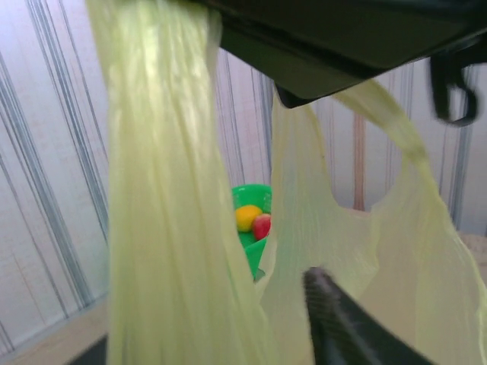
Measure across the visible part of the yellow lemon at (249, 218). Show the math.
Actual size ≈ 5.8 cm
Opposite edges: (247, 205), (251, 228)
Size in the image = √((251 − 247)² + (228 − 205)²) = 23 px
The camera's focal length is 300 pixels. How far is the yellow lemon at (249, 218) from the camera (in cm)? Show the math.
Depth = focal length × actual size / size in the image = 300 × 5.8 / 23 = 75.7 cm
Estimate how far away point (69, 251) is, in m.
0.559
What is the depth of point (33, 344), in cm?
50.6
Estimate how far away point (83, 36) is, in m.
0.530
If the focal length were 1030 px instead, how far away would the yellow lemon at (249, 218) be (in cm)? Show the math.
Depth = focal length × actual size / size in the image = 1030 × 5.8 / 23 = 259.7 cm
